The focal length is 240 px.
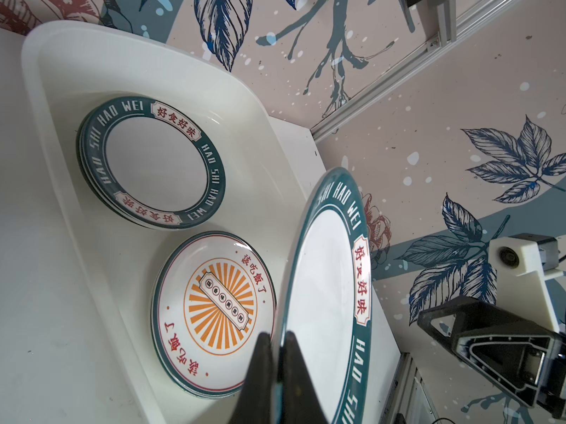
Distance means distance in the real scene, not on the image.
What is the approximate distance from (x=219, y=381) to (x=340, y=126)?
75.3cm

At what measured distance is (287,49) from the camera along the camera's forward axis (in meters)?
0.480

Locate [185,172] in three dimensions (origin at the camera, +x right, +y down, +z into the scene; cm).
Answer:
(-14.3, -5.4, 34.2)

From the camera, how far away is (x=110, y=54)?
10.26 inches

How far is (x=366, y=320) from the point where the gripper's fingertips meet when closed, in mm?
156

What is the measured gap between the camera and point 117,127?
28.5cm

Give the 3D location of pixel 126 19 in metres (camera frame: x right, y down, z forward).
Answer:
(-0.214, -0.246, 0.312)

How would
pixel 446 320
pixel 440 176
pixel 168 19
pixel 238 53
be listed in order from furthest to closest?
pixel 440 176 → pixel 238 53 → pixel 168 19 → pixel 446 320

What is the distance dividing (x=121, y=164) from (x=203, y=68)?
0.183 meters

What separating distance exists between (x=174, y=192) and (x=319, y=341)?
0.255m

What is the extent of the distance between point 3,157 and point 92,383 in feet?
0.702

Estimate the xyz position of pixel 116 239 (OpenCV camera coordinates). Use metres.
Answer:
(-0.186, 0.028, 0.261)

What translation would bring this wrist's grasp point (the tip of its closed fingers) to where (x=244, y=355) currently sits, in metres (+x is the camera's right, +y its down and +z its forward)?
(-0.046, 0.125, 0.216)

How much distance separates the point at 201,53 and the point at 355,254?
40.9 cm

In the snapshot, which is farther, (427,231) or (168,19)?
(427,231)

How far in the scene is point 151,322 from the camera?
23.6 cm

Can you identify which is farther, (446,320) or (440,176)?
(440,176)

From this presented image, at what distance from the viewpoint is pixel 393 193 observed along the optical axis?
2.394 feet

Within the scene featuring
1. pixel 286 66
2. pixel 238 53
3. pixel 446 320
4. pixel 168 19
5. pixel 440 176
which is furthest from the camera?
pixel 440 176

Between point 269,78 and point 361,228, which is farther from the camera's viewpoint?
point 269,78

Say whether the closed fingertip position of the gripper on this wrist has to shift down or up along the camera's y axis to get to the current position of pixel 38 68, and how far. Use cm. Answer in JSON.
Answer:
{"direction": "up", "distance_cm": 15.8}

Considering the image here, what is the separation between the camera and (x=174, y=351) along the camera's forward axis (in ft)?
0.813

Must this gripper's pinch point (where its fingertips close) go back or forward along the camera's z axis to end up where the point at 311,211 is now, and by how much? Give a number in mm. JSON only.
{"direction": "forward", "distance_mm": 18}

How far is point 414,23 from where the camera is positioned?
55.4cm

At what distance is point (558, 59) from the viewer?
0.511 m

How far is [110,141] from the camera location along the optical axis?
0.273 meters

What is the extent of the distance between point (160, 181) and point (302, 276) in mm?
252
